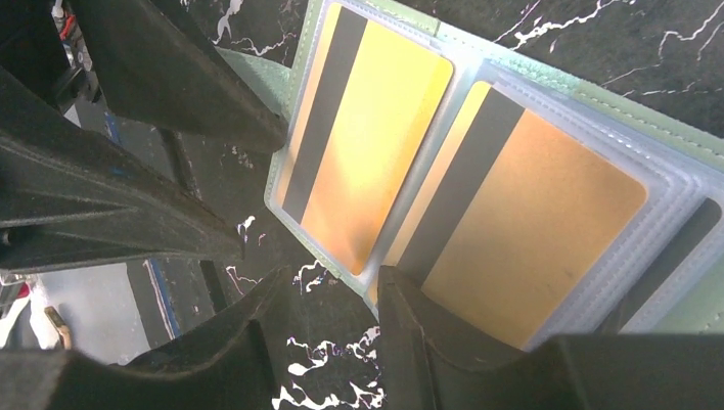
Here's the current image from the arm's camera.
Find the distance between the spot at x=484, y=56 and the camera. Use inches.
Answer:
The depth is 5.0 in.
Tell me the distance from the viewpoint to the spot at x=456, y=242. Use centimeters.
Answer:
Looks like 13.1 cm.
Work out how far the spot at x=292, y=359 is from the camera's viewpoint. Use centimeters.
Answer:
I'd estimate 22.4 cm.
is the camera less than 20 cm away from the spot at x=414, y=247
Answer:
Yep
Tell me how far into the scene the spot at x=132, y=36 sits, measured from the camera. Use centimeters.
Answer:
About 15.1 cm.
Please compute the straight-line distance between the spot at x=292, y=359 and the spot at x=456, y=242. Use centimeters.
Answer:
That's roughly 13.2 cm.
